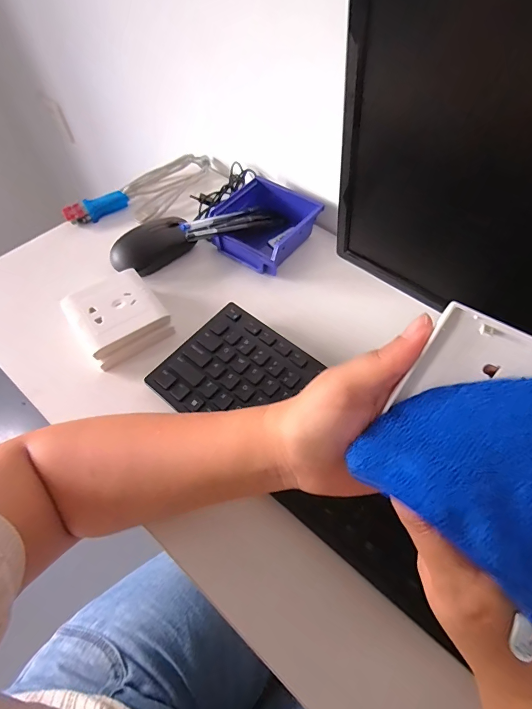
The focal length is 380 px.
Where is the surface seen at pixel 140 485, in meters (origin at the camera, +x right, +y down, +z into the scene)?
(-0.083, 0.086, 0.252)

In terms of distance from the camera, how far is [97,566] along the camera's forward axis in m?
0.60

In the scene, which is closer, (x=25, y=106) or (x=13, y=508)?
(x=13, y=508)

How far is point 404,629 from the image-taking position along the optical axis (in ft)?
0.88

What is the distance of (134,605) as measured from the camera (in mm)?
436

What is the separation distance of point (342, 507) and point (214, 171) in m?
0.50

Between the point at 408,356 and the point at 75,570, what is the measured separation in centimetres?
62.3

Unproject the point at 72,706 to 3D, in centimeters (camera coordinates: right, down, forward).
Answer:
(-16.9, 30.7, 33.3)

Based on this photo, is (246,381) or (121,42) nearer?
(246,381)

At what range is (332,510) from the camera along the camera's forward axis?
11.93 inches

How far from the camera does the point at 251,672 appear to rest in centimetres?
42.6

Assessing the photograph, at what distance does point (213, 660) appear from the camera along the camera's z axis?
0.41m

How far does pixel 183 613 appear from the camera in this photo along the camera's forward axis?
0.43 meters

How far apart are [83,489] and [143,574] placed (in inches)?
11.19

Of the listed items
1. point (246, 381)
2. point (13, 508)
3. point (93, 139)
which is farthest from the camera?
point (93, 139)

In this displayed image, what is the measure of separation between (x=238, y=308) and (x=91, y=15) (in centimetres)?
111.1

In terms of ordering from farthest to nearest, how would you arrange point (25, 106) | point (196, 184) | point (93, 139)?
point (93, 139), point (25, 106), point (196, 184)

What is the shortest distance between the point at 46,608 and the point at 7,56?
3.642ft

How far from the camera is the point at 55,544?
10.90 inches

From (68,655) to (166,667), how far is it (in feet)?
0.33

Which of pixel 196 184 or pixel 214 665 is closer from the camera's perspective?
pixel 214 665

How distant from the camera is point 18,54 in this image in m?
0.88

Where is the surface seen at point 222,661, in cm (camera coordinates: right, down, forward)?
(-4.7, 33.2, 41.3)
